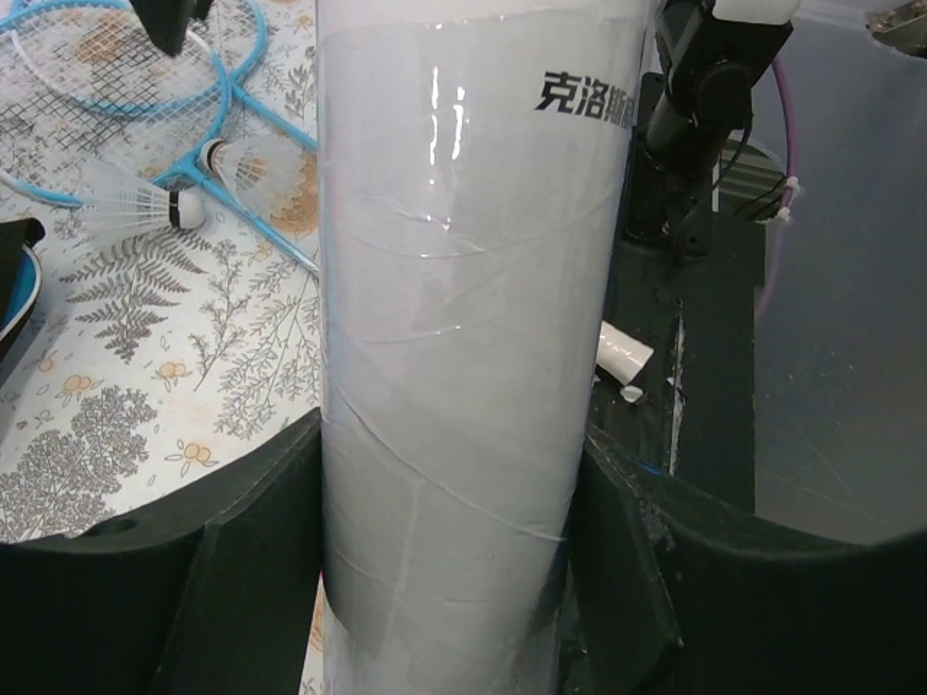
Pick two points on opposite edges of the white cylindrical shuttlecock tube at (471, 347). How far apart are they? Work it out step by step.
Physical size ≈ 5.0 cm
Edge pixels: (325, 347), (596, 347)
Apparent size = 596 − 325 = 271 px
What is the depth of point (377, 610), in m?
0.107
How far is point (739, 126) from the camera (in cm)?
41.0
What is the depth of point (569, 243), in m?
0.090
